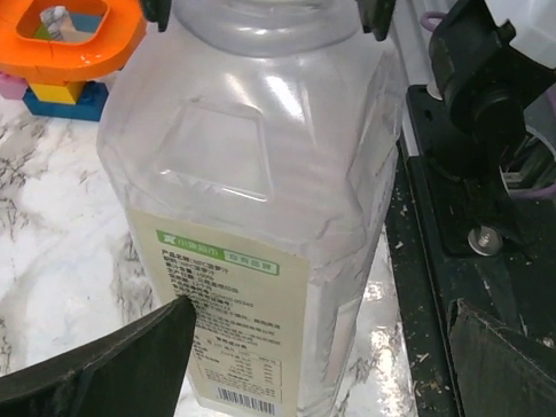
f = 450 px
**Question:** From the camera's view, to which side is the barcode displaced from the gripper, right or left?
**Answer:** left

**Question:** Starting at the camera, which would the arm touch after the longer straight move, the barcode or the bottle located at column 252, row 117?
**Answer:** the barcode

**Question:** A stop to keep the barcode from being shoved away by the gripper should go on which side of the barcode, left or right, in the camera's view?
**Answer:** left

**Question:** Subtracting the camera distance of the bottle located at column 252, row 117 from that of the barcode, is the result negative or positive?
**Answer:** positive

